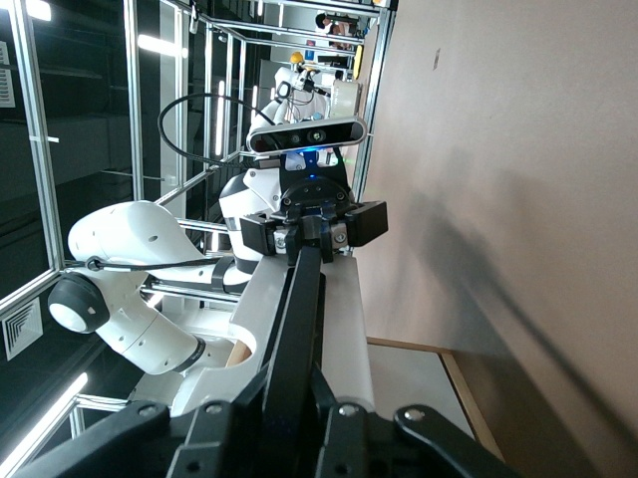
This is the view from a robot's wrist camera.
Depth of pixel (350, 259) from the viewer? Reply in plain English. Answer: I'd say 11.0 inches.
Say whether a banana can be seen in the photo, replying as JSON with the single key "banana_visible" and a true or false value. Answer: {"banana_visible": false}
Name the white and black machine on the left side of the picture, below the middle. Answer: a robot arm
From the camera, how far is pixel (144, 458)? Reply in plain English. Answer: About 3.9 inches.
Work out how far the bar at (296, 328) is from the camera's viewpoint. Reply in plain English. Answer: I'd estimate 6.4 inches.
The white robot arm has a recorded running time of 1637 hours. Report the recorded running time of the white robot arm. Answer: The white robot arm's recorded running time is 1637 hours.
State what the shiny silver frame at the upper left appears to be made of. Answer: metal
